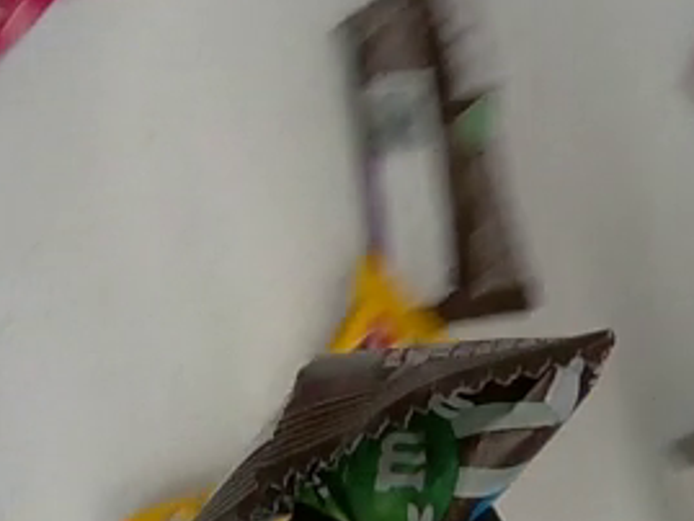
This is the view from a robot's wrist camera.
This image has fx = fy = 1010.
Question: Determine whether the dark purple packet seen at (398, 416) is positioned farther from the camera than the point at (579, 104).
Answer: No.

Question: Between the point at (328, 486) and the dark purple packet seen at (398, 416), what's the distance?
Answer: 1.3 centimetres.

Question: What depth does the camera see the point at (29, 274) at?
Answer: 36.7 centimetres.

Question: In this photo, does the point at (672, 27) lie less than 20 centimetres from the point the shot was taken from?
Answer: No.

